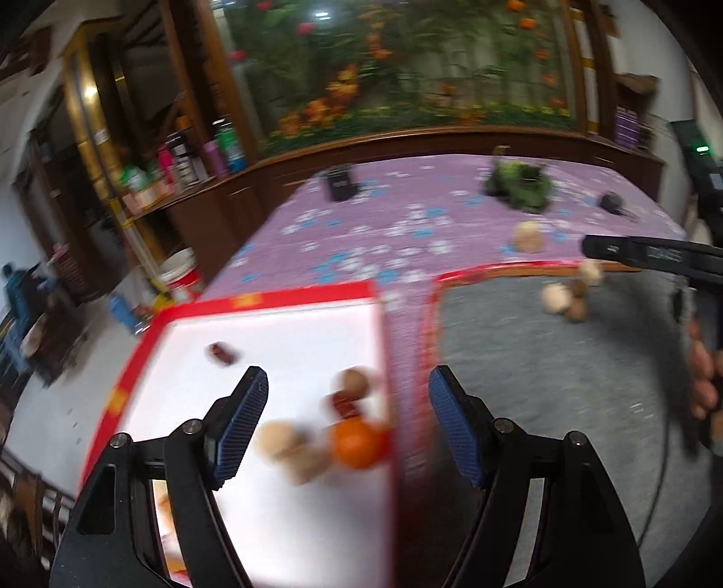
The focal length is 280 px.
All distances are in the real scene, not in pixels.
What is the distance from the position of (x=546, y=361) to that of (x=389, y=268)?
0.636 feet

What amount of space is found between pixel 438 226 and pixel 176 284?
1.794 m

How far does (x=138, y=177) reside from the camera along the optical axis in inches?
52.51

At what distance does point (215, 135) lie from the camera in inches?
47.21

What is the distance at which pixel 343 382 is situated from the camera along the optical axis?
187mm

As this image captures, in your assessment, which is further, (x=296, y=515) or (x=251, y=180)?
(x=251, y=180)

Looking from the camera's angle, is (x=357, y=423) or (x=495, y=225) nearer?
(x=357, y=423)

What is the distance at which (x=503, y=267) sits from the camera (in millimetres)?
247

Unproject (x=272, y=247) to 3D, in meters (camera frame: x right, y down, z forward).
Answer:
(-0.115, -0.076, 0.414)

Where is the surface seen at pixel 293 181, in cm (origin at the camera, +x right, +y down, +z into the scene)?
(-27.9, -59.1, 133.7)

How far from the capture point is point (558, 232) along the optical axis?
28.8cm

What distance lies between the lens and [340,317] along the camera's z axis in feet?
0.852

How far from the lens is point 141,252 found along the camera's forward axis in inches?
63.34

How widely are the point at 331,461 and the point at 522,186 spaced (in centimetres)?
42.8

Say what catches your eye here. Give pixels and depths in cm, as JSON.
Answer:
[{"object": "brown round nut-like fruit", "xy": [355, 382], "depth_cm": 18.6}, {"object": "dark red date", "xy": [346, 407], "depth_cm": 17.6}, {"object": "round orange mandarin", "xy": [357, 443], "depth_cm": 13.7}]

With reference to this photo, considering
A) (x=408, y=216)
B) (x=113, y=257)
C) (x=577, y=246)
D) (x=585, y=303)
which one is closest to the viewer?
(x=585, y=303)

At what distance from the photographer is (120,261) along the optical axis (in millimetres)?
2895

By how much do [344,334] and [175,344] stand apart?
196mm
